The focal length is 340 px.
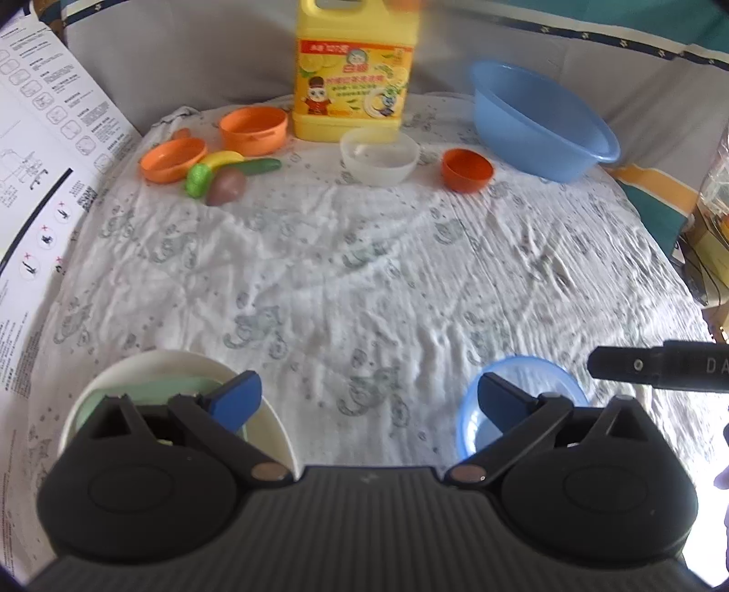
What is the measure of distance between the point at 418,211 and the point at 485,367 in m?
0.185

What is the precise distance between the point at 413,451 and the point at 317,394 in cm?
7.7

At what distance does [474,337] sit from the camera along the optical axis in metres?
0.270

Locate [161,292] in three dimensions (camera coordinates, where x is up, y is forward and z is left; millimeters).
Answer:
(0, 263, 184)

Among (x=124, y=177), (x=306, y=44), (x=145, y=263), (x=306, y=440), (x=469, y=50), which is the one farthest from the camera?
(x=469, y=50)

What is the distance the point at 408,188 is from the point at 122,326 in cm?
33.2

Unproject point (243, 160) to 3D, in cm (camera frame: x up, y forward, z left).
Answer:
(15.8, 36.8, 15.0)

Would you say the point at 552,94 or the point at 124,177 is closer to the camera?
the point at 124,177

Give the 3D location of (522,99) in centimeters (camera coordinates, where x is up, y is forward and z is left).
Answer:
(36.3, 51.2, -29.1)

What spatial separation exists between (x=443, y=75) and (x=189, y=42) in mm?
442

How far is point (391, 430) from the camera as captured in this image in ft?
0.712

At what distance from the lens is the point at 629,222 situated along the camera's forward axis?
0.432 m

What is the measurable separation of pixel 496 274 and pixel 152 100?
63.6cm

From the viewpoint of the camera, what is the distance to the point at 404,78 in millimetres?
369

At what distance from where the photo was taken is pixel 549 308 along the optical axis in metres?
0.298

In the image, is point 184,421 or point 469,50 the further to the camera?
point 469,50

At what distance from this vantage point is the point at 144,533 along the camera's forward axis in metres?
0.036

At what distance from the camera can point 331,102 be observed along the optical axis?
381 millimetres

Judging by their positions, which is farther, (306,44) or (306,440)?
(306,44)

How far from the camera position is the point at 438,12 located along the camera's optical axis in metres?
0.414

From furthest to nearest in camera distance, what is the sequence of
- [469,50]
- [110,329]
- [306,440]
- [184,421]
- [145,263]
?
1. [469,50]
2. [145,263]
3. [110,329]
4. [306,440]
5. [184,421]

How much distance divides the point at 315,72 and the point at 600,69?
542 millimetres

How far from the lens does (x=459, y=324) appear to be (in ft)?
0.908
